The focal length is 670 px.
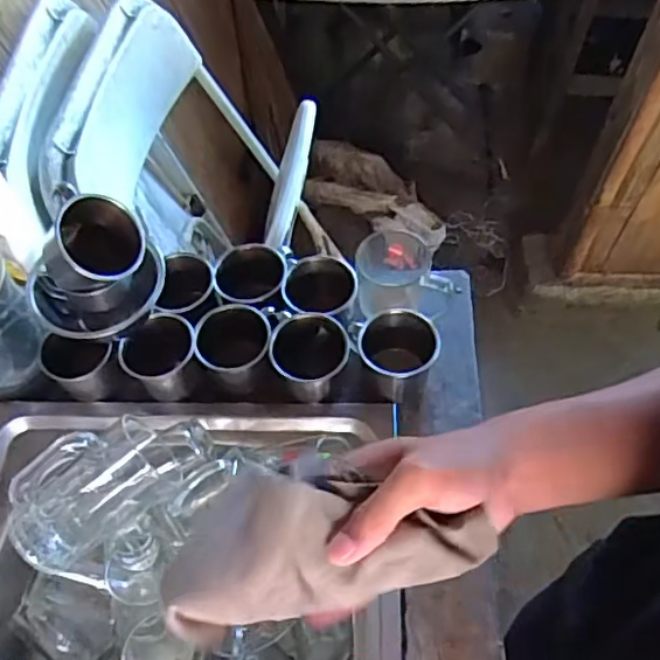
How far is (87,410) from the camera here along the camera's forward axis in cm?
64.0

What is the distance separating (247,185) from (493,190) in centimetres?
80.5

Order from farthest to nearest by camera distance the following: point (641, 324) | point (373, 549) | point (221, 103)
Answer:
point (641, 324)
point (221, 103)
point (373, 549)

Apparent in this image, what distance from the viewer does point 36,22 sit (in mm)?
909

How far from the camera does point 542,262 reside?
5.612ft

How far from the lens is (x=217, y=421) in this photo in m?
0.63

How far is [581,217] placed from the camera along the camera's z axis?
60.01 inches

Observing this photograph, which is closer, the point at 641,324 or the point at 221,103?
the point at 221,103

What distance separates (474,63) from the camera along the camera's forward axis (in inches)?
87.46

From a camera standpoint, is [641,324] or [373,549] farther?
[641,324]

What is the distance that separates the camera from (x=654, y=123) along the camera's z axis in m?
1.31

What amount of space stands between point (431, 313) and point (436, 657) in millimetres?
312

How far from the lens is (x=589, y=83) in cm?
179.5

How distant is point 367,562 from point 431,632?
0.23 m

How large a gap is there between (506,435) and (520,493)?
0.04 meters

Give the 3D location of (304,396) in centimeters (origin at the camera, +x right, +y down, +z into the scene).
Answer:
(-2.6, 6.9, 63.7)

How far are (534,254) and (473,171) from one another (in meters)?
0.43

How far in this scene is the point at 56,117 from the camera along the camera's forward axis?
0.86m

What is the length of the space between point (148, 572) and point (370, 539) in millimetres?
320

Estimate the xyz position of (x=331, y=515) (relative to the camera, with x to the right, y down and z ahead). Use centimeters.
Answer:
(0.0, 10.3, 35.3)

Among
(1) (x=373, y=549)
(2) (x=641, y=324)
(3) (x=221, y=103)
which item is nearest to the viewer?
(1) (x=373, y=549)

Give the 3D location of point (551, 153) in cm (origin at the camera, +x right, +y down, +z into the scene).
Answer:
(61.1, -47.1, 195.6)
